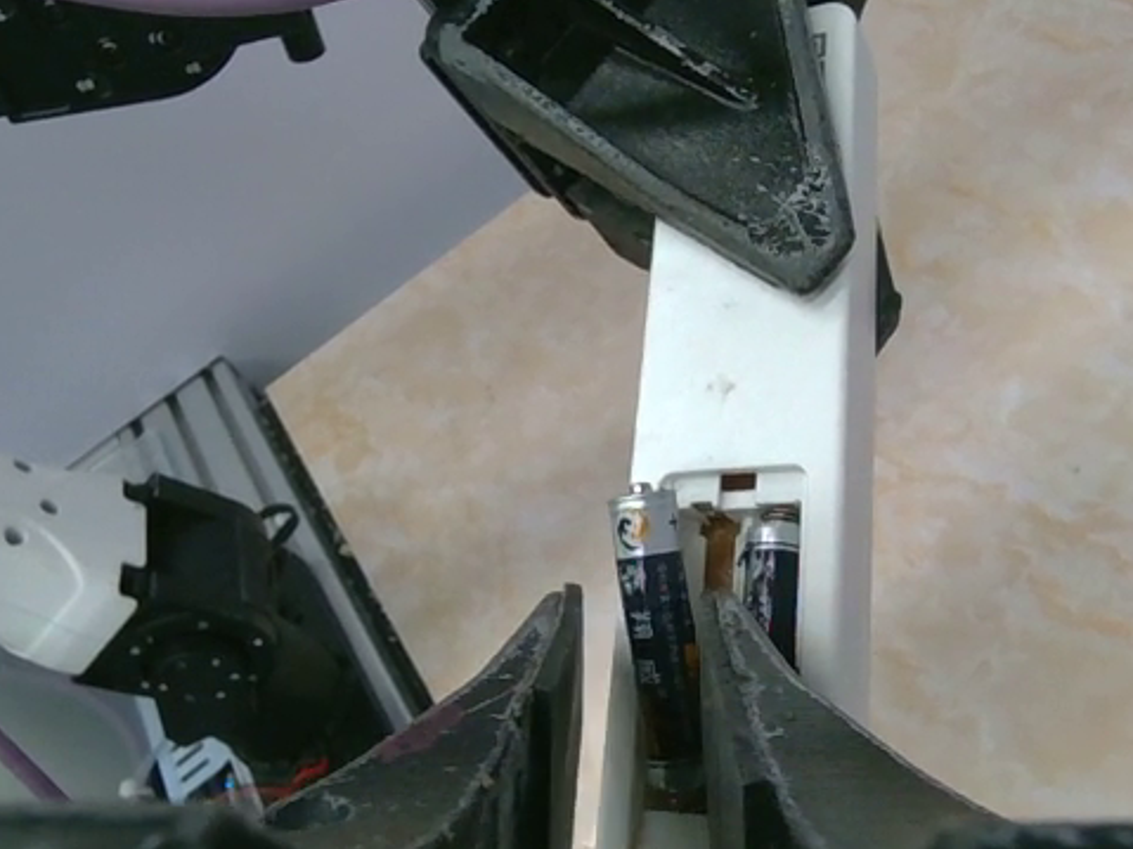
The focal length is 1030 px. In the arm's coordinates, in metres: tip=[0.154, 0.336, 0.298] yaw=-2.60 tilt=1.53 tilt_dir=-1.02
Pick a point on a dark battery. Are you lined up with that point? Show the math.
Dark battery: at (651, 578)
Going straight down, the gripper lands at: (647, 620)
Gap right in the picture: about 0.001 m
Gap up in the picture: about 0.006 m
Picture right, in the arm's axes = (cos(yaw), sin(yaw)) = (cos(-2.60), sin(-2.60)) = (-0.857, -0.516)
Picture up, in the arm's axes = (-sin(yaw), cos(yaw)) = (0.516, -0.857)
Move = gap right * picture right + gap up * picture up = 0.001 * (-0.857, -0.516) + 0.006 * (0.516, -0.857) = (0.002, -0.006) m
Goal = tip + move = (0.154, 0.336) + (0.002, -0.006) = (0.156, 0.330) m
Length of the move = sqrt(0.002^2 + (-0.006)^2) = 0.006 m
Lined up (within 0.02 m)? 0.006 < 0.02, so yes
